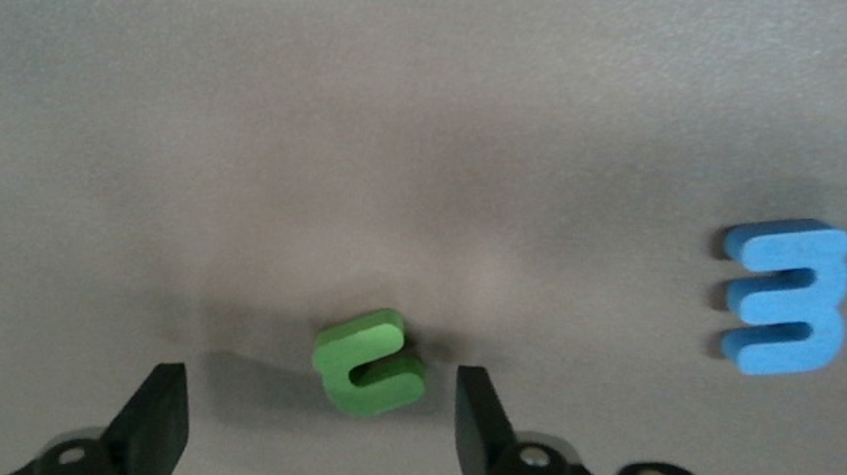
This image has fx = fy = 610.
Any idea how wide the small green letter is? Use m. 0.024
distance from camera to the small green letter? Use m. 0.157
